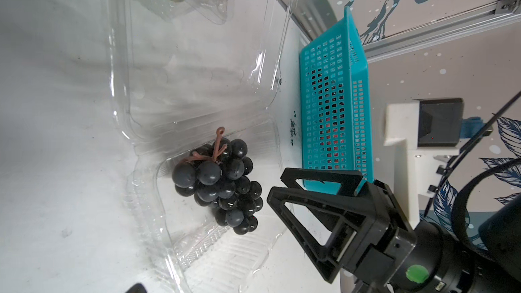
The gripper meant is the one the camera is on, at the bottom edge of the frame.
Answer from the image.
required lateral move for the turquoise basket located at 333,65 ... Right
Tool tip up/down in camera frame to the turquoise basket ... Up
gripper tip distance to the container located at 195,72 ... 8.2in
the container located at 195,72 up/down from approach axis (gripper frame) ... Up: 2.5in
